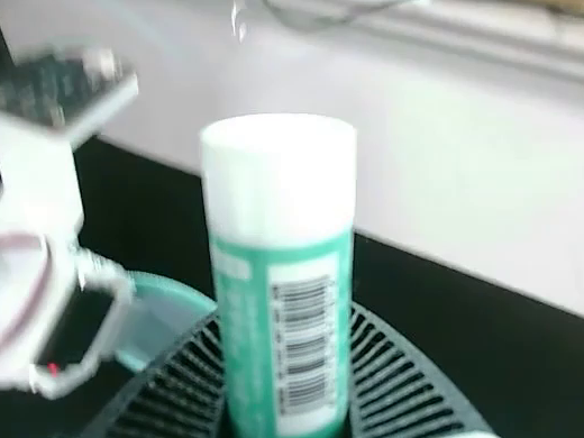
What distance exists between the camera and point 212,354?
10.4 cm

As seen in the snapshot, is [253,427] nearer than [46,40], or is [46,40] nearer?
[253,427]

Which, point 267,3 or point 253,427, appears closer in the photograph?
point 253,427

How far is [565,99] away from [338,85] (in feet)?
0.63

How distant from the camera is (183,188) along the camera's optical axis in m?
0.67

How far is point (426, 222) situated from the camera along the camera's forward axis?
52.2cm

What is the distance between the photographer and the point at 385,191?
1.726ft

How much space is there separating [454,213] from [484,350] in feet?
0.44

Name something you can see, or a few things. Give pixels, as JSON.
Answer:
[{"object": "glue stick", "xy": [281, 292]}]

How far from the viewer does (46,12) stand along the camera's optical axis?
620mm

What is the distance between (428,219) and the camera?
0.52 m

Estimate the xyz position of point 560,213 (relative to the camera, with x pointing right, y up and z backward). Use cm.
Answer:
(23.8, 0.4, -44.5)

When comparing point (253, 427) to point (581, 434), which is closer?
point (253, 427)

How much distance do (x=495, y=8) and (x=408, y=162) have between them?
0.18 metres

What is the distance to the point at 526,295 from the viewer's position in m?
0.52

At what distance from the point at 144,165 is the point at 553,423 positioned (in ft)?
1.84

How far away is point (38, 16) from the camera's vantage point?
0.63 meters

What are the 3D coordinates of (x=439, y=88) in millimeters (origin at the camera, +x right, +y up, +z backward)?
(125, 111, -429)
